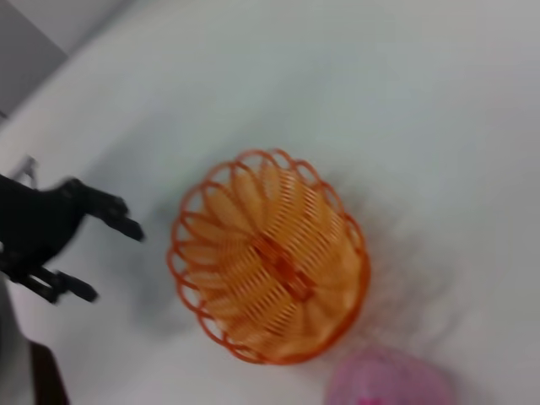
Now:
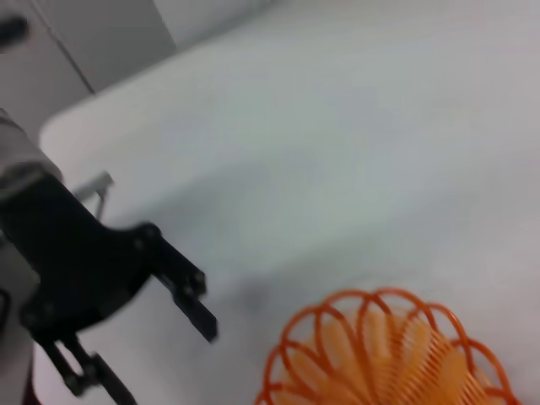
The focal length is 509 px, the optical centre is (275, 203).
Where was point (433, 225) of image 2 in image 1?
[281, 110]
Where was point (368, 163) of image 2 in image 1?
[229, 84]
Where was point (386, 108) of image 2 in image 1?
[233, 38]
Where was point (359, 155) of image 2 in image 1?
[222, 81]
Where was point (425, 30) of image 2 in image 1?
out of view
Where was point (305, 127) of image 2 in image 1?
[178, 76]
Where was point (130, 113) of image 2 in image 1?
[39, 118]
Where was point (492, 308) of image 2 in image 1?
[325, 147]
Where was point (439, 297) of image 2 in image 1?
[292, 155]
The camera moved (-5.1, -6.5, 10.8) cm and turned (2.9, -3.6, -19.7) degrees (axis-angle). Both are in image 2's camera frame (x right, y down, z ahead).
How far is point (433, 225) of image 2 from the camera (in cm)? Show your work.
Same point in image 1: (281, 110)
Lens distortion: small
Without the rotation = (281, 110) rotated by (-2.9, 3.6, 19.7) degrees = (339, 148)
Shift in x = 339 - 433 = -94 px
Pixels from centre = 339 - 275 = 64 px
Depth = (focal length × move right - pixels from centre × move ahead) / shift = (509 × (-5.1) - 64 × 10.8) / (-94) = (-2595.9 - 691.2) / (-94) = -3287.1 / (-94) = 35.0 cm
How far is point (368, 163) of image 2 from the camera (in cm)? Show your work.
Same point in image 1: (229, 84)
Lens distortion: small
Without the rotation = (229, 84) rotated by (-2.9, 3.6, 19.7) degrees = (299, 108)
Shift in x = 299 - 368 = -69 px
Pixels from centre = 299 - 275 = 24 px
Depth = (focal length × move right - pixels from centre × move ahead) / shift = (509 × (-5.1) - 24 × 10.8) / (-69) = (-2595.9 - 259.2) / (-69) = -2855.1 / (-69) = 41.4 cm
